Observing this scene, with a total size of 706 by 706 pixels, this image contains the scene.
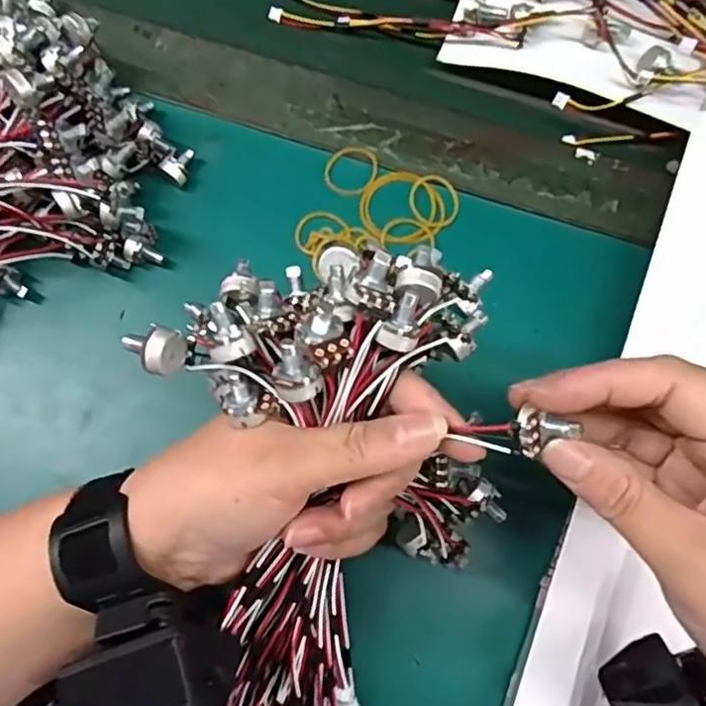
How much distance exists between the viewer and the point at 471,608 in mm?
317

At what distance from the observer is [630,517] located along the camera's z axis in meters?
0.205

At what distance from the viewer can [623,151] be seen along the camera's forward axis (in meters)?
0.379

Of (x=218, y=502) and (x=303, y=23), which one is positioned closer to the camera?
(x=218, y=502)

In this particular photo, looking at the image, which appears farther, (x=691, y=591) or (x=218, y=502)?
(x=218, y=502)

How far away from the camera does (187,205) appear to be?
1.199 ft

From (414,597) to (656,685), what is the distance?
0.409ft

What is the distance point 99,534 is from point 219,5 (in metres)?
0.329

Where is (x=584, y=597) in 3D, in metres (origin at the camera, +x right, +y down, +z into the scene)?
(0.106, 0.112, 0.290)

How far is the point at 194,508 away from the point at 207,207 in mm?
198

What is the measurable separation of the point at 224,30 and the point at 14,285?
0.652 feet

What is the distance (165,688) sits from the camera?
0.720 ft

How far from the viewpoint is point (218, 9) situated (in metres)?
0.402

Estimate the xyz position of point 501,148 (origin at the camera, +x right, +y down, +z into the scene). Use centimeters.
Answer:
(8.7, -11.9, 37.7)

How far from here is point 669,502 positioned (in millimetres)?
201

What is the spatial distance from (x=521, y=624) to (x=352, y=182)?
25.4 centimetres

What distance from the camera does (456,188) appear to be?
37.0 centimetres

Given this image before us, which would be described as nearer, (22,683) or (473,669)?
(22,683)

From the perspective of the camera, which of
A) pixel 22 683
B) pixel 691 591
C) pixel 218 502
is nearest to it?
pixel 691 591

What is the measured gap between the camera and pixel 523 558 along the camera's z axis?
32.0cm

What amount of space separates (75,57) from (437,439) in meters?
0.257

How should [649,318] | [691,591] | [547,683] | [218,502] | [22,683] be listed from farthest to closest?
[649,318] > [547,683] > [22,683] > [218,502] > [691,591]

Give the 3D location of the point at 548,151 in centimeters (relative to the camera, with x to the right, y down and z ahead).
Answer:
(11.4, -11.7, 37.7)
